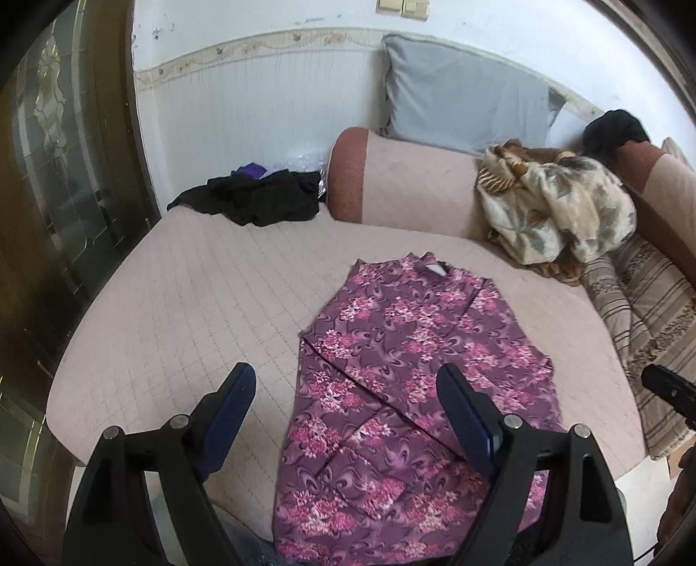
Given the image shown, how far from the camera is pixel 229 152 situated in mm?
862

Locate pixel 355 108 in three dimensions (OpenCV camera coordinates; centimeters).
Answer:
(3.1, -61.9, 74.3)

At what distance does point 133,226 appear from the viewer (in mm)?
825

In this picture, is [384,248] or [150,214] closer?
[384,248]

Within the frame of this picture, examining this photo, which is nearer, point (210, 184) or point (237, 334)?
point (237, 334)

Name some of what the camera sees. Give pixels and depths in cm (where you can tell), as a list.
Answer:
- pink quilted sofa seat [183,314]: 42.9 cm
- glass door [57,174]
- striped cushion [653,305]
- floral blanket [553,205]: 48.1 cm
- pink bolster [405,183]: 65.2 cm

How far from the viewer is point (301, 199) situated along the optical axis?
0.64 metres

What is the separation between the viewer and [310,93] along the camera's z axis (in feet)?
2.33

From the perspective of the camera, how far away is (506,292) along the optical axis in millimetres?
532

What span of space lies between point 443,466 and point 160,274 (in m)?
0.64

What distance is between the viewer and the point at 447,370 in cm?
10.5

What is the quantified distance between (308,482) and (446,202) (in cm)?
69.1

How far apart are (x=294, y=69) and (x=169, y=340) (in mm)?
877

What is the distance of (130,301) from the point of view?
0.44 meters

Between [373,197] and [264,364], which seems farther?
[373,197]

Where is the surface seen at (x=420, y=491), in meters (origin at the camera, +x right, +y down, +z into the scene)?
(0.089, 0.237, 0.247)

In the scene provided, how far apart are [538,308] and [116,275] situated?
1.03m

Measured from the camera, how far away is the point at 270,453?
0.923ft
